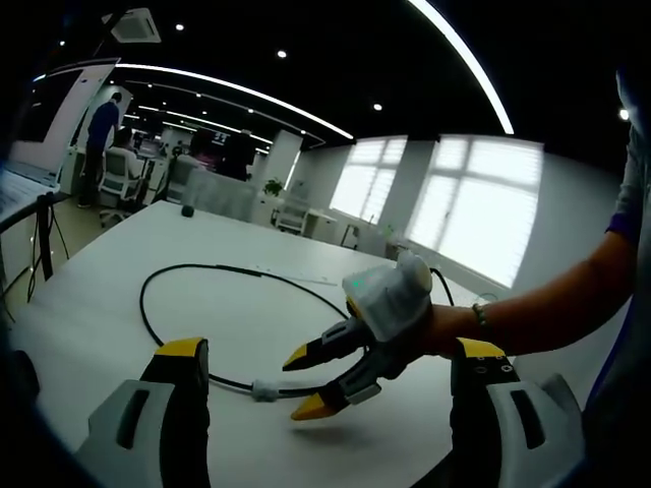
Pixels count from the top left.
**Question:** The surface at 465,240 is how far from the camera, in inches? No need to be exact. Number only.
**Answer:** 88

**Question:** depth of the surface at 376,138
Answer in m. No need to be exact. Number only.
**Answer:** 4.12

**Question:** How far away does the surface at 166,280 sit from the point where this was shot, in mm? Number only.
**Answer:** 337

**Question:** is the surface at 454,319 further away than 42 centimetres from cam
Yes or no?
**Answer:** no

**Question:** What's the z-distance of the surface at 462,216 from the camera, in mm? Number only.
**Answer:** 2327

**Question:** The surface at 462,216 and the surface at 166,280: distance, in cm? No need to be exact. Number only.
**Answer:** 286

